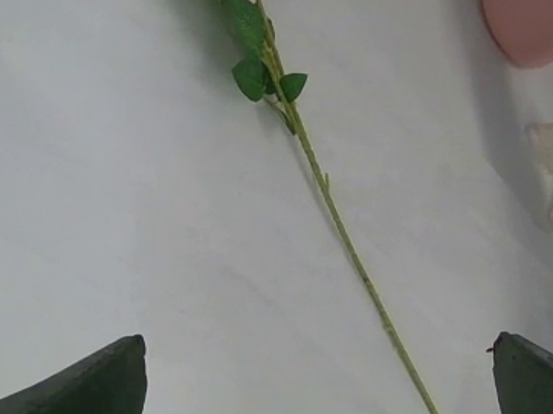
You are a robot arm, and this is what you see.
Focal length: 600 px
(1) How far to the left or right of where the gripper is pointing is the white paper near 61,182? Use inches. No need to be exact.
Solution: 6 in left, more or less.
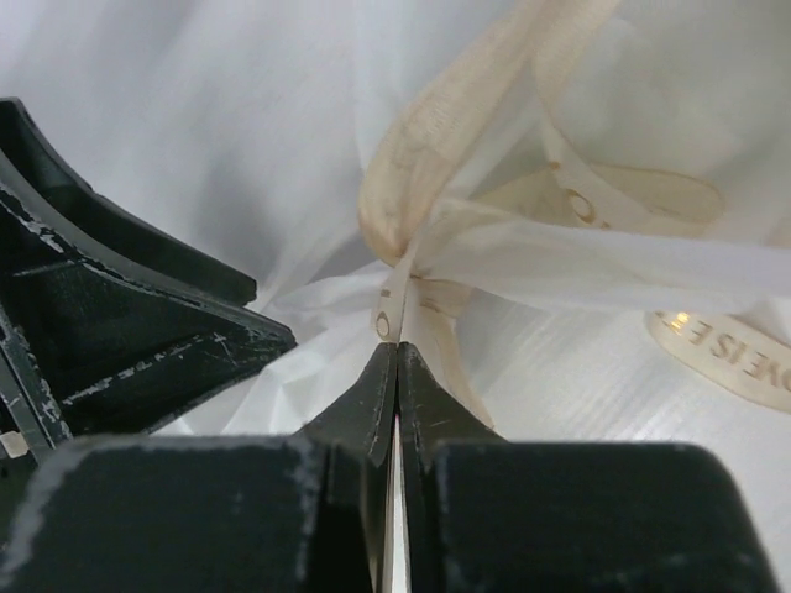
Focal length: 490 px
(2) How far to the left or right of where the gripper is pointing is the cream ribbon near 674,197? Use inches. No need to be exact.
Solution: 4 in right, more or less.
